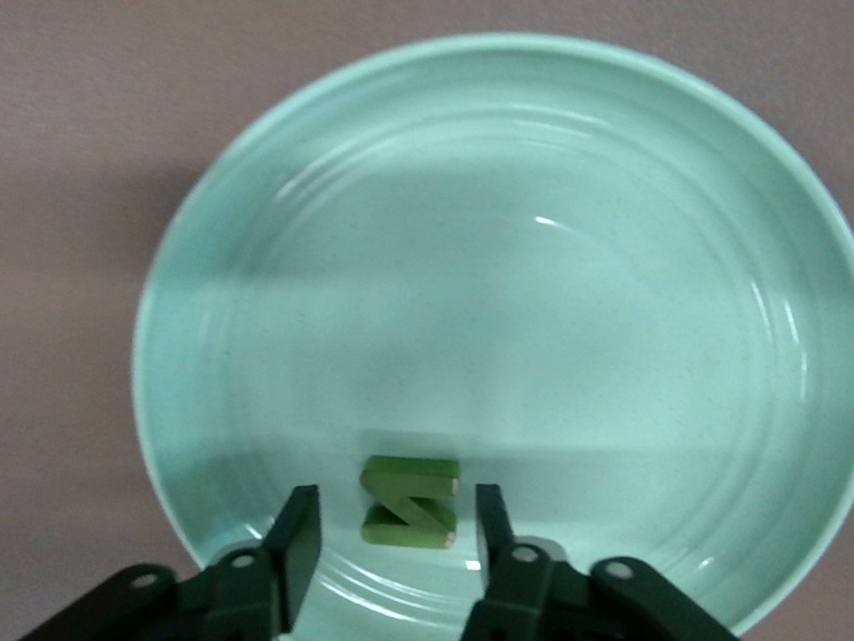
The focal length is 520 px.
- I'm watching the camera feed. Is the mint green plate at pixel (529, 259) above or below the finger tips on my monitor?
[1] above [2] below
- [1]
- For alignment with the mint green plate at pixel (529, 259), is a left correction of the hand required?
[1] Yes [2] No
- [2]
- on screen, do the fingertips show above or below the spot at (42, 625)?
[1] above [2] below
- [1]
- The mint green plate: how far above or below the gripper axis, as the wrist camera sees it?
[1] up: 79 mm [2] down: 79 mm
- [1]
